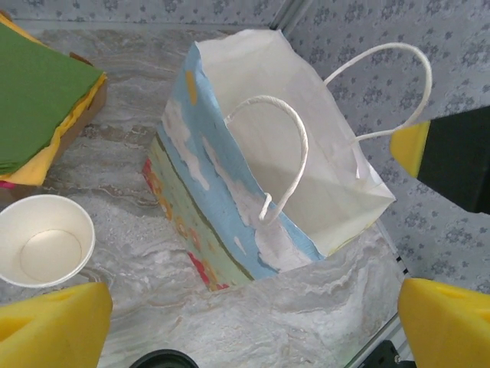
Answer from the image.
What is the lateral distance, with direction, from the gripper tips to the bag handle at (377,134)?
Answer: 11.4 cm to the right
How far must the jaws travel forward to reach the level of the bag handle at (377,134)?
Answer: 20.0 cm
